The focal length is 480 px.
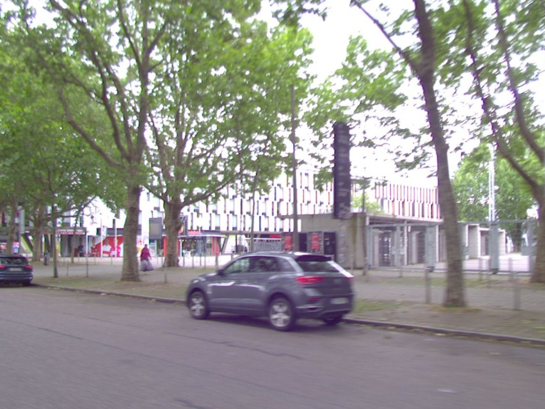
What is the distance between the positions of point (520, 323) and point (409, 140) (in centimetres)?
1483

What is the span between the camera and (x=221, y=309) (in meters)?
10.2

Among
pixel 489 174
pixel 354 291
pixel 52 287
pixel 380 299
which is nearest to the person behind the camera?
pixel 354 291

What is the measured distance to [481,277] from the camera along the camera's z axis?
1898cm

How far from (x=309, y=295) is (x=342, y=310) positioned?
0.93 meters

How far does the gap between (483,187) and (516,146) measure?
174 ft

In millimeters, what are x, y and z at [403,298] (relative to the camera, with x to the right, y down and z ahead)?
(3797, 2630, 13441)

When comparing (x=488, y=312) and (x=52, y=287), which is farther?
(x=52, y=287)

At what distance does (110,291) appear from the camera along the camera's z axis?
1828cm

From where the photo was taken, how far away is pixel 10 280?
2125 cm

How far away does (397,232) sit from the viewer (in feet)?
99.4

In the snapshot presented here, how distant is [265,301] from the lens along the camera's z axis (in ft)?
30.4

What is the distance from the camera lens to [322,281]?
893 centimetres

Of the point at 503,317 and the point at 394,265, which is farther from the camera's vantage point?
the point at 394,265

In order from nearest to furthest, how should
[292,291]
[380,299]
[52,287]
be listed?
[292,291] → [380,299] → [52,287]

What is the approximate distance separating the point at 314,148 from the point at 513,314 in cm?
1361

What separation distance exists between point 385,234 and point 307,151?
8.36m

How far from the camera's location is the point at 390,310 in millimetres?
11027

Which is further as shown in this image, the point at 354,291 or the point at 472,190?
the point at 472,190

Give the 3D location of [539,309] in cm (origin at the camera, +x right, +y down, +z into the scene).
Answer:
(601, 229, 1030)

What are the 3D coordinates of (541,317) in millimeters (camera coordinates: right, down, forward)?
(5566, 2249, 9433)

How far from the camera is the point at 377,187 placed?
2362 cm

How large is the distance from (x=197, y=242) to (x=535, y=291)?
65.5 meters
